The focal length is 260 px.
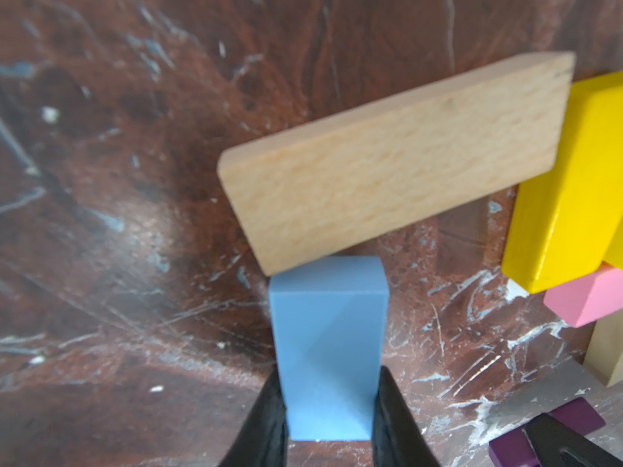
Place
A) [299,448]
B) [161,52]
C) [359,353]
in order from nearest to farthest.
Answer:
[161,52] < [359,353] < [299,448]

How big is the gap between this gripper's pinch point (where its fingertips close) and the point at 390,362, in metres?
0.031

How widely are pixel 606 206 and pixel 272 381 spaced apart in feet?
0.373

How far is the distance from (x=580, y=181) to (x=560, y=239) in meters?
0.018

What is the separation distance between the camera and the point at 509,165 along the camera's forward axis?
0.058m

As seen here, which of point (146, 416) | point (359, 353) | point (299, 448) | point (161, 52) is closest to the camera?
point (161, 52)

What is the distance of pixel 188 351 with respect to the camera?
3.34 inches

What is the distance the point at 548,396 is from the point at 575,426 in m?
0.027

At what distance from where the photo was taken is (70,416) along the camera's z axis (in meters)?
0.088

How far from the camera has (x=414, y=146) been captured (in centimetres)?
5.2

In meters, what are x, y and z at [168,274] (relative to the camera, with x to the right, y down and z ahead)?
(-0.037, 0.010, 0.071)

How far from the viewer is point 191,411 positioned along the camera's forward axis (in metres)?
0.098

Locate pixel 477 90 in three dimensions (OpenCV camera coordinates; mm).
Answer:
(33, -27, 50)

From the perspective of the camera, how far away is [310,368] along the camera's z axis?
7.3cm

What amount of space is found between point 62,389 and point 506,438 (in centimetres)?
20.8

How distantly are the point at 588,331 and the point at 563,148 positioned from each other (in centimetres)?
13.7

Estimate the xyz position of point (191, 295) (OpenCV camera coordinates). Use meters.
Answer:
(-0.033, 0.016, 0.076)

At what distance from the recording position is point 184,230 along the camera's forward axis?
67 millimetres

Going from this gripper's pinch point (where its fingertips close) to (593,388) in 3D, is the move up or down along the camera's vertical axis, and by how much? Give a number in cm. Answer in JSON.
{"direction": "down", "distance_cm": 5.7}

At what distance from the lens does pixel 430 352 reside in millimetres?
113

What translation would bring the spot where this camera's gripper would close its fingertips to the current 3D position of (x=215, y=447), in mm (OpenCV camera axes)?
(-47, 33, 17)

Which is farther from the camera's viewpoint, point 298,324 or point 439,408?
point 439,408

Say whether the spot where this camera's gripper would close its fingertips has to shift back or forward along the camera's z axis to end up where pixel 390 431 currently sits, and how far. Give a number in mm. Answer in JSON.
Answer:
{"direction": "back", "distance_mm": 30}

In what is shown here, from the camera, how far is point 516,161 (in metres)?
0.058

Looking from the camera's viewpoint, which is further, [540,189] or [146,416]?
[146,416]

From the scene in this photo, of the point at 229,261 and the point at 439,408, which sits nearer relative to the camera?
the point at 229,261

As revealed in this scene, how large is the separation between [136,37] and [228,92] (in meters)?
0.016
